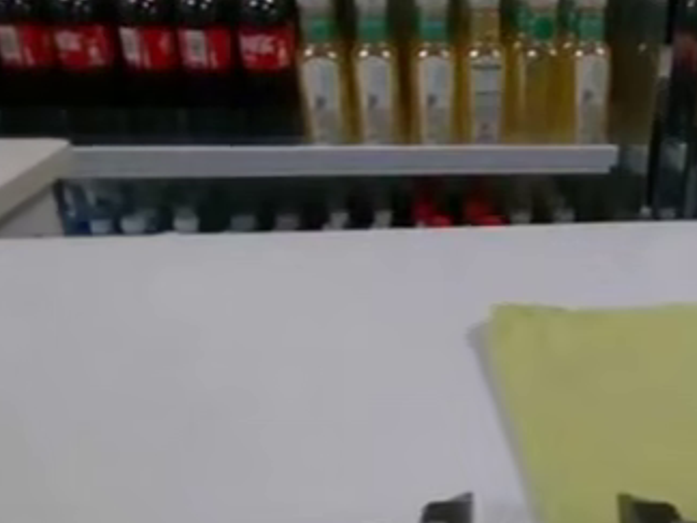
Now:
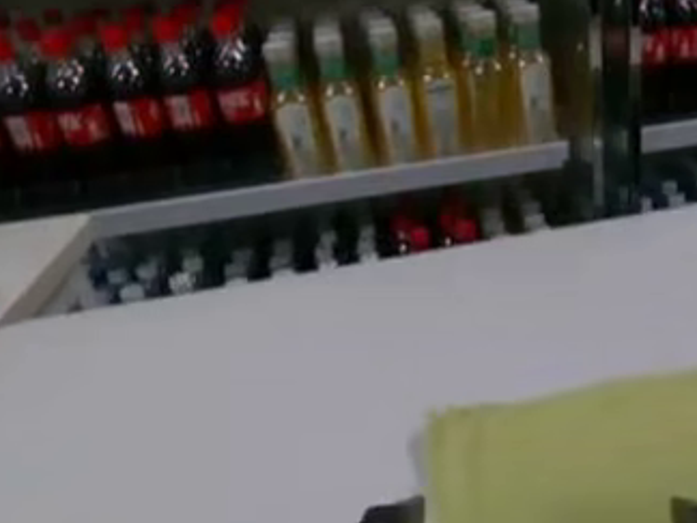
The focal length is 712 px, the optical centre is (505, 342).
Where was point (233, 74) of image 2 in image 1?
[259, 15]
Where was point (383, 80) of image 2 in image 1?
[426, 48]
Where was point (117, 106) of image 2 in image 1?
[123, 32]
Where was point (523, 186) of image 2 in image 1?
[559, 192]
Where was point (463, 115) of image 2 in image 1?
[509, 99]
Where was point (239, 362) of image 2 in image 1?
[211, 323]
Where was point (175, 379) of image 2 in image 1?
[122, 333]
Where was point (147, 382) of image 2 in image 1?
[84, 331]
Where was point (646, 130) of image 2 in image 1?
out of view
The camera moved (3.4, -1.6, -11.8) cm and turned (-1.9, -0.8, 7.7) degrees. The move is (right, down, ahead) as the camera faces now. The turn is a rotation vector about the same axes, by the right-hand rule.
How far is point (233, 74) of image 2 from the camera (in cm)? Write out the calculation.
Match in image 1: (259, 15)
Lens distortion: small
Without the rotation = (259, 15) rotated by (1.9, 0.8, -7.7) degrees = (223, 24)
Shift in y = 24 − 74 = -50 px
Pixels from centre = 24 − 342 = -318 px
Depth = (focal length × move down − pixels from centre × move ahead) / shift = (712 × (-1.6) − (-318) × (-11.8)) / (-50) = (-1139.2 − 3752.4) / (-50) = -4891.6 / (-50) = 97.8 cm
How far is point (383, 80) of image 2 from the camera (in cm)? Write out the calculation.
Match in image 1: (426, 48)
Lens distortion: small
Without the rotation = (426, 48) rotated by (1.9, 0.8, -7.7) degrees = (394, 33)
Shift in y = 33 − 80 = -47 px
Pixels from centre = 33 − 342 = -309 px
Depth = (focal length × move down − pixels from centre × move ahead) / shift = (712 × (-1.6) − (-309) × (-11.8)) / (-47) = (-1139.2 − 3646.2) / (-47) = -4785.4 / (-47) = 101.8 cm
